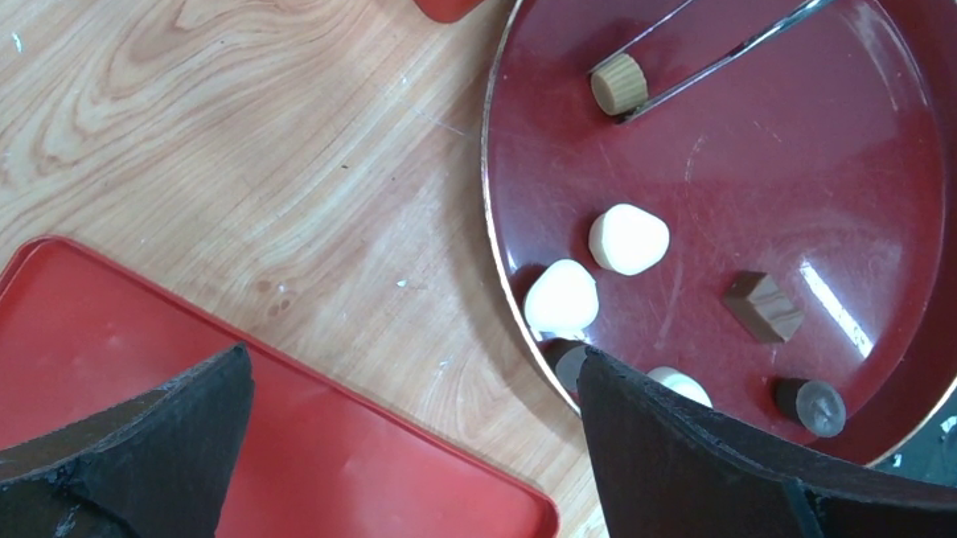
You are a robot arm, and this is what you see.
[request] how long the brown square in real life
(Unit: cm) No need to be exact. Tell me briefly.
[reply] In real life, the brown square is about 4 centimeters long.
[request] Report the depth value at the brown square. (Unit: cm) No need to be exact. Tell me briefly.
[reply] The brown square appears at a camera distance of 27 centimeters.
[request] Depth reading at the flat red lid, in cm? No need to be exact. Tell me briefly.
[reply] The flat red lid sits 23 centimeters from the camera.
